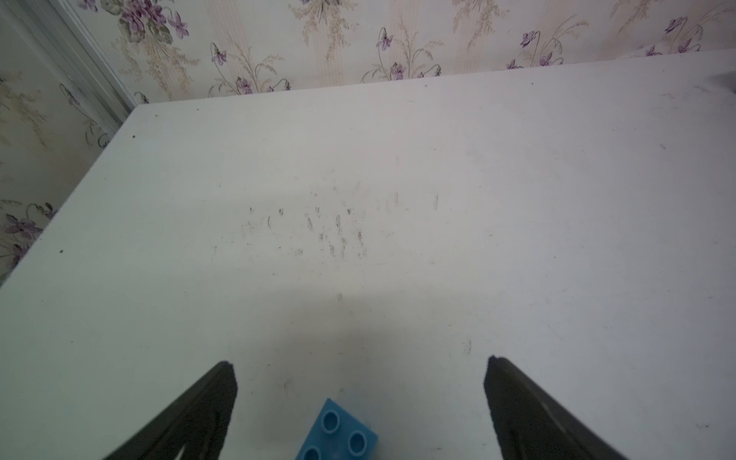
What is the depth value of the spot at (451, 289), in inches?
=> 7.5 inches
Check whether the distance from the camera to the spot at (189, 362) exceeds 9 inches.
=> no
Between the spot at (107, 338) and the spot at (567, 436), how far is it, in inches?
=> 10.3 inches
